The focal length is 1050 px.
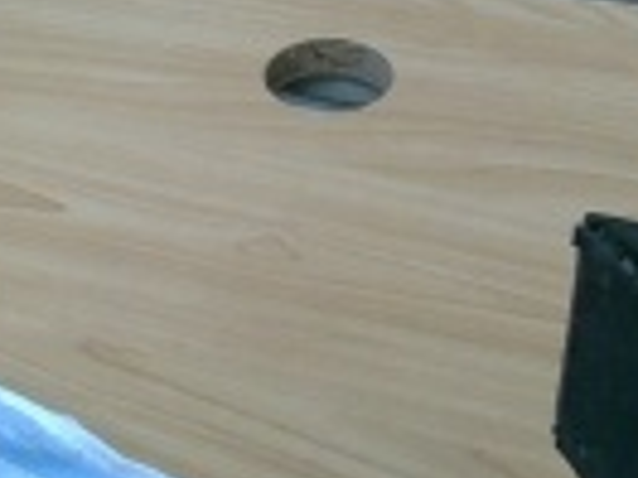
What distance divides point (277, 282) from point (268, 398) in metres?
0.045

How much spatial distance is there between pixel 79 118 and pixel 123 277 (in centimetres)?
8.8

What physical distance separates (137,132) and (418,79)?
0.109 meters

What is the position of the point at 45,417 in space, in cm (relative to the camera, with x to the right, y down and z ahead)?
(-6.9, 4.5, 25.9)

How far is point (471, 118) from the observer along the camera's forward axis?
38.9 centimetres

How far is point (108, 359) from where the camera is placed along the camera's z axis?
30.5 cm

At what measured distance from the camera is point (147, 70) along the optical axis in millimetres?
411

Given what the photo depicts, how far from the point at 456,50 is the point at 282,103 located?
7.6 cm

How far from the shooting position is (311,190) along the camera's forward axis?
36.0cm

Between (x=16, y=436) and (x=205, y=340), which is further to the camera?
(x=205, y=340)

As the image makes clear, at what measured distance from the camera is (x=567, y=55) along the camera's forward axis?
0.420 metres

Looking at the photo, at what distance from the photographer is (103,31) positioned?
0.433 meters

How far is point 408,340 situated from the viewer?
0.312 m

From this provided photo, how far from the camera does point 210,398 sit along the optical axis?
0.967ft

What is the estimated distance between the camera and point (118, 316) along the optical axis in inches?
12.49

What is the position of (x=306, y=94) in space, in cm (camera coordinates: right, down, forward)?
(-0.6, -5.5, 40.1)

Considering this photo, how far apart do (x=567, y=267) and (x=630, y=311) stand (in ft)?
0.812

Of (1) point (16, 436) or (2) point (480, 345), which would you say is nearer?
(1) point (16, 436)

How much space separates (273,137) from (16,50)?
0.123m

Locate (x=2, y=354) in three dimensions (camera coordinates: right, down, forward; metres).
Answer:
(-0.095, 0.035, 0.304)
